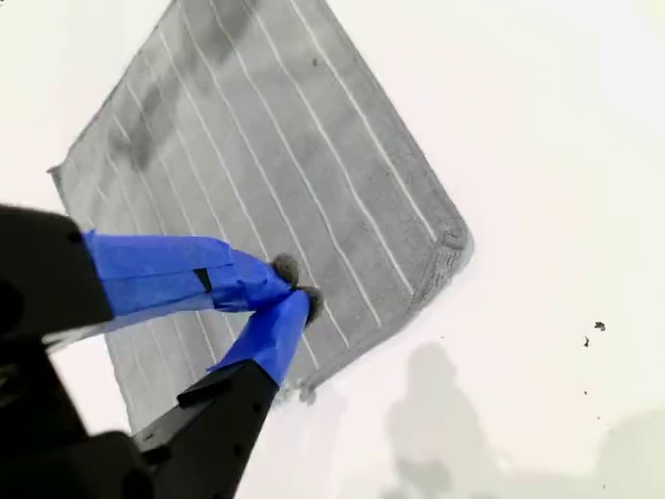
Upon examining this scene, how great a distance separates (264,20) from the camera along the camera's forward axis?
307mm

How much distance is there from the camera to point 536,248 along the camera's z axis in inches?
8.07

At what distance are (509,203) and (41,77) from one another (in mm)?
500

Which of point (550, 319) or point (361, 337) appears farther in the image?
point (361, 337)

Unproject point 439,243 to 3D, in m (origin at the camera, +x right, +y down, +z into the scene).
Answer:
(0.050, -0.002, 0.230)

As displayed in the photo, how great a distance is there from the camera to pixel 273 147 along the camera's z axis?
0.298 m

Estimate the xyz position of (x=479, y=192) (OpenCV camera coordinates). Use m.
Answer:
(0.067, -0.026, 0.220)

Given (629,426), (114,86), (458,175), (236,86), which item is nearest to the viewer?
(629,426)

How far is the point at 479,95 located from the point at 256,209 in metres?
0.153

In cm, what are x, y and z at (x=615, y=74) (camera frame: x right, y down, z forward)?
(11.3, -7.0, 19.0)

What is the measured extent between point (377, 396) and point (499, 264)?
0.094 meters

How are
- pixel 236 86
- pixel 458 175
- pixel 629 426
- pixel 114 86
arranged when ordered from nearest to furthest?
pixel 629 426
pixel 458 175
pixel 236 86
pixel 114 86

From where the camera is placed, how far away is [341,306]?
263mm

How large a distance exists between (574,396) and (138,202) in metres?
0.333

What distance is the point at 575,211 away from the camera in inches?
7.74

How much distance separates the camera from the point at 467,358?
221mm

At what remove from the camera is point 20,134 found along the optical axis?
0.507 m

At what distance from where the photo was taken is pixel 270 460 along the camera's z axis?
288 millimetres

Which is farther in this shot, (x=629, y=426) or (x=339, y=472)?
(x=339, y=472)

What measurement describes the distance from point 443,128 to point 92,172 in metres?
0.333

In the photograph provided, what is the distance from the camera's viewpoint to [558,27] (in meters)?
0.204

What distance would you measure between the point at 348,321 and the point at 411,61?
14.2 centimetres
